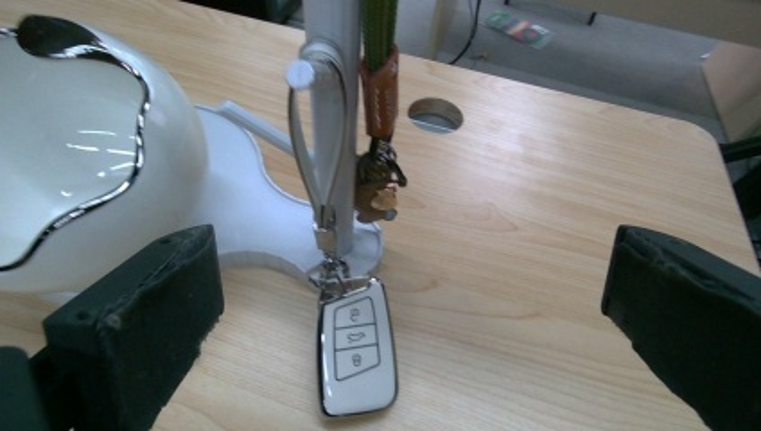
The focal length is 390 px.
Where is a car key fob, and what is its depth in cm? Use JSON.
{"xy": [356, 338], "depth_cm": 19.2}
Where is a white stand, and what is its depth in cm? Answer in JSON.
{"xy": [261, 219], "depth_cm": 24.9}
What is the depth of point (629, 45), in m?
1.744
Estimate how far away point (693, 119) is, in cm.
145.2
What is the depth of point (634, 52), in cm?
171.2
